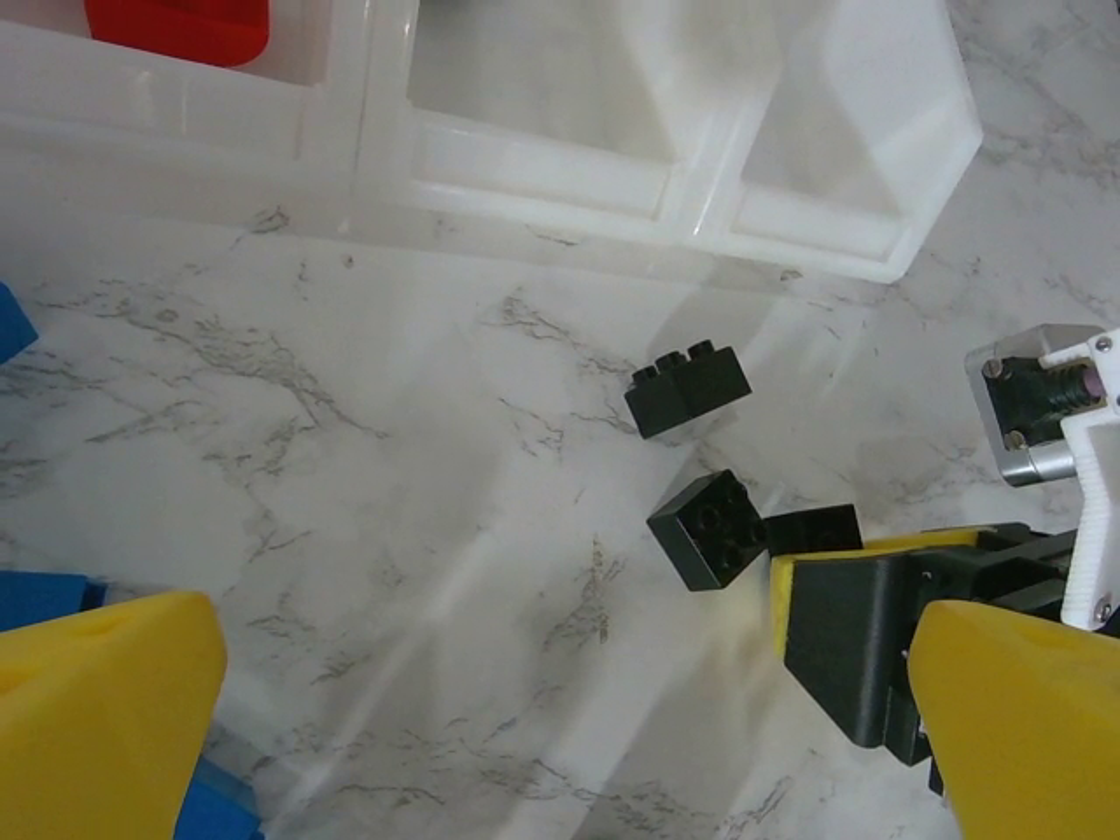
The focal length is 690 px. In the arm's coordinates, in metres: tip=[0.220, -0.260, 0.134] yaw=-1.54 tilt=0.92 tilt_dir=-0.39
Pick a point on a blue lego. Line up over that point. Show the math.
Blue lego: pixel (32, 595)
Spot straight below the gripper: (369, 627)
Offset right in the image ≈ -0.078 m
Offset up in the image ≈ 0.006 m
Image right, in the arm's axes = (cos(yaw), sin(yaw)) = (cos(-1.54), sin(-1.54)) = (0.031, -1.000)
Image up, in the arm's axes = (-sin(yaw), cos(yaw)) = (1.000, 0.031)
Move = offset right × image right + offset up × image up = -0.078 × (0.031, -1.000) + 0.006 × (1.000, 0.031) = (0.004, 0.078) m
New position = tip + move = (0.220, -0.260) + (0.004, 0.078) = (0.224, -0.182) m
Distance to move = √(0.004² + 0.078²) = 0.078 m
Already lined up (within 0.02 m)? 0.078 ≥ 0.02, so no
